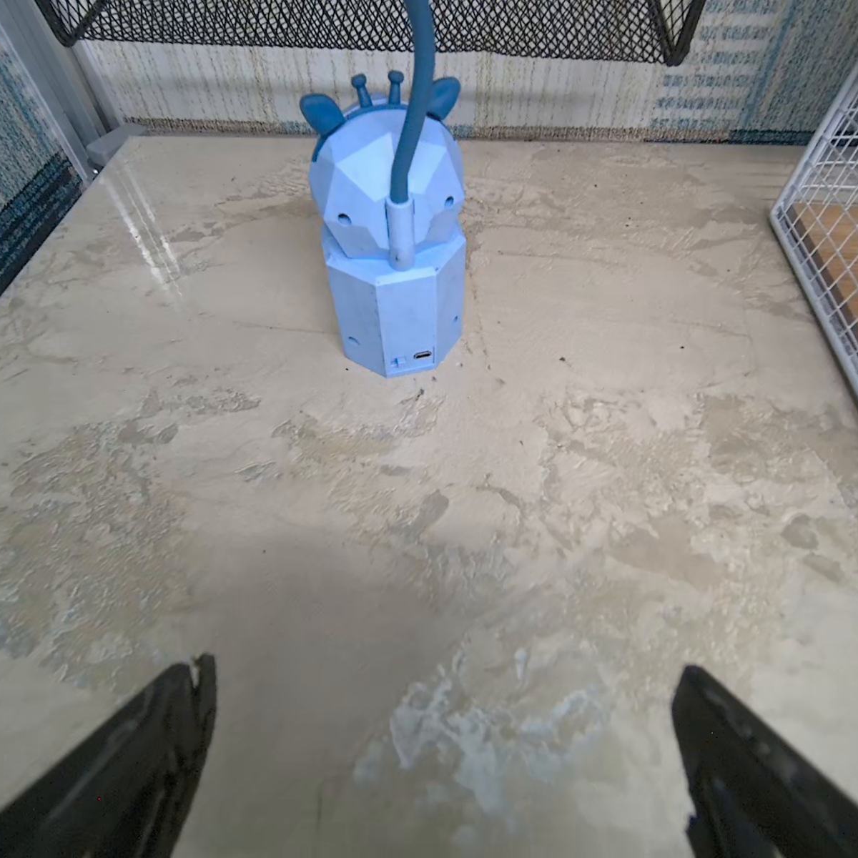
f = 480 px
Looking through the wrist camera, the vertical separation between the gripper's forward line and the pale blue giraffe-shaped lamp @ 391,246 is two inches up.
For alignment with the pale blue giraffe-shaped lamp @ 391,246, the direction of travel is left.
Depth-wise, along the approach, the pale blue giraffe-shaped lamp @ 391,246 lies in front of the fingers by five inches.
